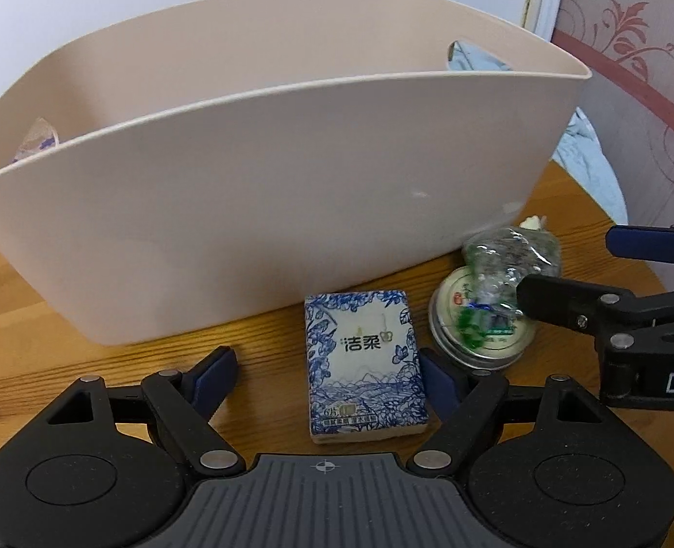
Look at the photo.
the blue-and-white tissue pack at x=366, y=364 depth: 5 in
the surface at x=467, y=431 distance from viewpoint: 3 in
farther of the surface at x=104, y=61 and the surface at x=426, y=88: The surface at x=104, y=61
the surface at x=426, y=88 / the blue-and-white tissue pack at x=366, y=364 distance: 4 in
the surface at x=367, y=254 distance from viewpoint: 6 in
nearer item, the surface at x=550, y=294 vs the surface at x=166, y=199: The surface at x=166, y=199
